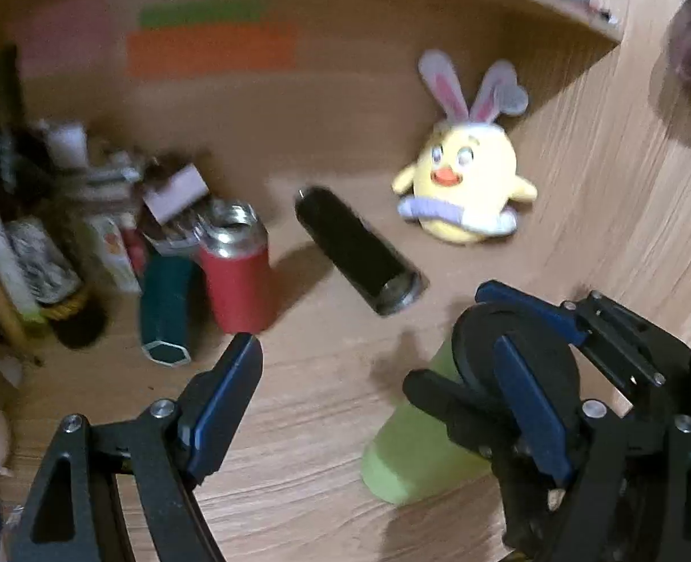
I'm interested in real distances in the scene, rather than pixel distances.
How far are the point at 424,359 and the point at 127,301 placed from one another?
0.345 metres

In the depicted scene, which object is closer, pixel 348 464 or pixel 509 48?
pixel 348 464

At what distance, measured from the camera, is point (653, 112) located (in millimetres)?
243

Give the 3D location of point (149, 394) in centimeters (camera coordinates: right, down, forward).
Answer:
(-18.6, 11.0, 28.2)

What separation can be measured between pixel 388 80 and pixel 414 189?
0.551ft

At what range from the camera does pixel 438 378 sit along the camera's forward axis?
118 millimetres

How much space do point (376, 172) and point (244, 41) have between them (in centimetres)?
29.1

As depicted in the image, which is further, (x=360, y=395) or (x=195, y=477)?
(x=360, y=395)

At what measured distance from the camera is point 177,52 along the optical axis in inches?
12.25

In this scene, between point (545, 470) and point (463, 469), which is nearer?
point (545, 470)

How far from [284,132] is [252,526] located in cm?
44.8

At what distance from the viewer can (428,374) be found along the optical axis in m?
0.120

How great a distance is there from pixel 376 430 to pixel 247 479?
0.393ft

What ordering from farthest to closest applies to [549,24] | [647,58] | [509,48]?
[509,48] → [549,24] → [647,58]

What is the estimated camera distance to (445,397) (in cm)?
11.6

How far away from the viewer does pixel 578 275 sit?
407mm

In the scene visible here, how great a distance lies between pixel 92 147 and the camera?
311 mm

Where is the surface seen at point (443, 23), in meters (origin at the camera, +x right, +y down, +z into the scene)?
(0.134, -0.367, 0.388)

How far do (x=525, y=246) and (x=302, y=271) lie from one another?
1.119 ft

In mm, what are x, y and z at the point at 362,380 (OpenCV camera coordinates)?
(16, 96, 329)

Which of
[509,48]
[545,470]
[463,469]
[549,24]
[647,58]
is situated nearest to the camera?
[545,470]

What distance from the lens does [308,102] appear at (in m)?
0.420

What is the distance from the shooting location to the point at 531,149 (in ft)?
1.426
